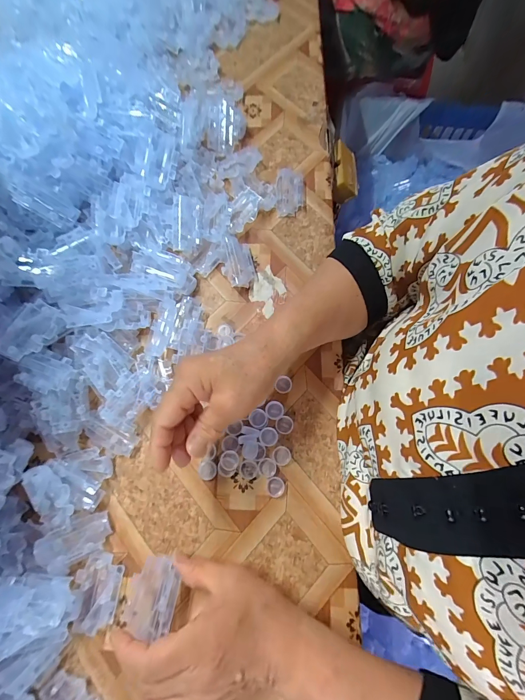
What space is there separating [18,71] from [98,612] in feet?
1.976

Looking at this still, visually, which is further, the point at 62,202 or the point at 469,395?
the point at 62,202

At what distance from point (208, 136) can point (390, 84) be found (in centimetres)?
65.4

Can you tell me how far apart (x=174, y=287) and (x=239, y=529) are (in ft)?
0.940

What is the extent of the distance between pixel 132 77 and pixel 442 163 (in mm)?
882

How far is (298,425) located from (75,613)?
11.17 inches

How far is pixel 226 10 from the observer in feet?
1.765

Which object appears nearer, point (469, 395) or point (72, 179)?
point (469, 395)

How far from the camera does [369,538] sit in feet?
0.939

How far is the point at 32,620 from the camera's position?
27.5cm

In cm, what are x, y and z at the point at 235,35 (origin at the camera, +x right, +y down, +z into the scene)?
(-4.5, -53.7, 54.2)

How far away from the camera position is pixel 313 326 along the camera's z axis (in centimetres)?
29.8

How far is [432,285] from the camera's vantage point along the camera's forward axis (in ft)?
0.858

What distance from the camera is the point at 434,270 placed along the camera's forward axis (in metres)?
0.259

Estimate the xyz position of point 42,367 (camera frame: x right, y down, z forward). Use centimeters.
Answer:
(-23.7, 1.9, 34.2)

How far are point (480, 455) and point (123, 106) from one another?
53.2 centimetres

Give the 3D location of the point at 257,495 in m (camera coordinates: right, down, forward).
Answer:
(-0.005, 0.159, 0.347)

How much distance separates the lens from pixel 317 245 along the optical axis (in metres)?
0.422

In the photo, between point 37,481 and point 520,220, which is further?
point 37,481

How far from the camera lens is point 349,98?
834 mm

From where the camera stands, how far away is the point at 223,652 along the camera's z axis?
24.2 centimetres

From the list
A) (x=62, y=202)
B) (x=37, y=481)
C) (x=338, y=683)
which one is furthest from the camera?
(x=62, y=202)

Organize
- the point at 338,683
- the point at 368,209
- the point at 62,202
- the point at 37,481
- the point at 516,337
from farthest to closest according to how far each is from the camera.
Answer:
the point at 368,209
the point at 62,202
the point at 37,481
the point at 338,683
the point at 516,337
